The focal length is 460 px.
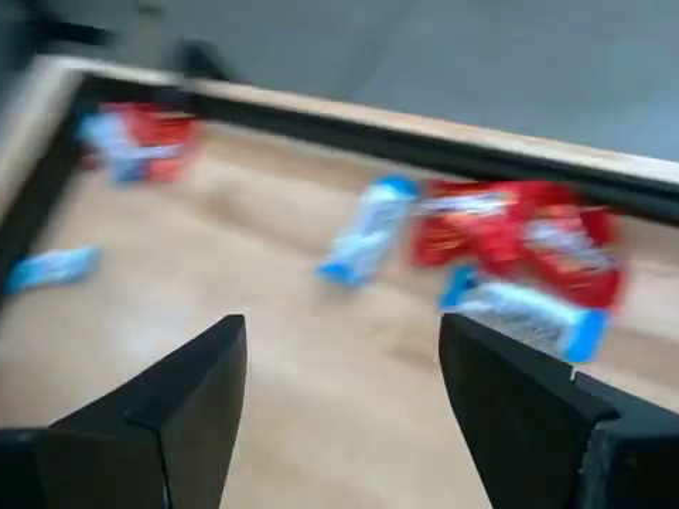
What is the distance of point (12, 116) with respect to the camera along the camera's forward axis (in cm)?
57.0

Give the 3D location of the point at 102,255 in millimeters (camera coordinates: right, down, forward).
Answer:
(-238, 1, 443)

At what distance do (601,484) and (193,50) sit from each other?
0.501 meters

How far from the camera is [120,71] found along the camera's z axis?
0.506 meters

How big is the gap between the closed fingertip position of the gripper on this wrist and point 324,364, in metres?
0.238

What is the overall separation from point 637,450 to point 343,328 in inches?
11.57

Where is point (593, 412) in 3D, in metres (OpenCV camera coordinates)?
(0.034, 0.021, 0.064)

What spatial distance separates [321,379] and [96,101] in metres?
0.409

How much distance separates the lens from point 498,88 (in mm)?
1289

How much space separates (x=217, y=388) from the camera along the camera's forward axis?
7.9 centimetres

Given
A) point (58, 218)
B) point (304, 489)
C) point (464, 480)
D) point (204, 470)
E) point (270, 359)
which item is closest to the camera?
point (204, 470)

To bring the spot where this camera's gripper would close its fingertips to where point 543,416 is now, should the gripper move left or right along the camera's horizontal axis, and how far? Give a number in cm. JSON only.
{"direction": "right", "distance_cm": 2.7}

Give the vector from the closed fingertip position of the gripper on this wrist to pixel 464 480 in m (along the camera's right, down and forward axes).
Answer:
(0.074, 0.121, 0.179)

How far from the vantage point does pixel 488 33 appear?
53.28 inches

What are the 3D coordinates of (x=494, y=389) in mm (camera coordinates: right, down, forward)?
(27, 24, 83)

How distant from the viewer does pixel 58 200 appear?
1.606ft

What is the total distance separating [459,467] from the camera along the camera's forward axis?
11.49 inches

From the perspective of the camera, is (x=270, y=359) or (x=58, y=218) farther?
(x=58, y=218)

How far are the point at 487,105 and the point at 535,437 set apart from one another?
134.3 cm

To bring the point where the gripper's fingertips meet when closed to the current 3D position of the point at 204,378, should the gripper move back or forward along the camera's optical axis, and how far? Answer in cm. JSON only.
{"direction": "back", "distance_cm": 3.7}

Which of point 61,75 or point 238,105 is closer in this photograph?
point 238,105

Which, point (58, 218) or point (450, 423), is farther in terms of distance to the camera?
point (58, 218)

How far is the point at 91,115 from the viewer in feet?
1.634

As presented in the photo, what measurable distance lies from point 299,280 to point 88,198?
0.274 meters

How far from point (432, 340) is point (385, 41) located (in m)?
1.356

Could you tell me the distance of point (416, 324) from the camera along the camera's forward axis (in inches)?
12.90

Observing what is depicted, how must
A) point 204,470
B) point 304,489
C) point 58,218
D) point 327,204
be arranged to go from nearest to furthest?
point 204,470 < point 304,489 < point 327,204 < point 58,218
